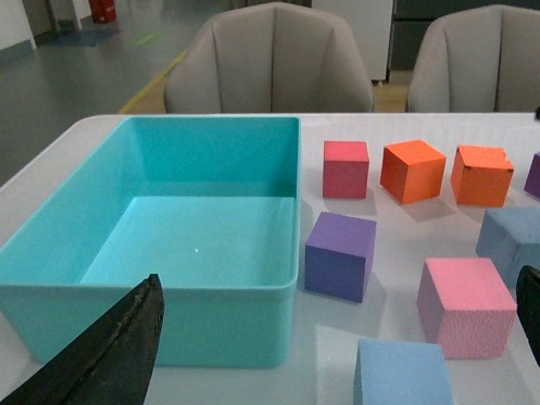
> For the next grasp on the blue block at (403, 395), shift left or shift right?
right
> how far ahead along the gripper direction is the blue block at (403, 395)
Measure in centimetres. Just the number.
9.2
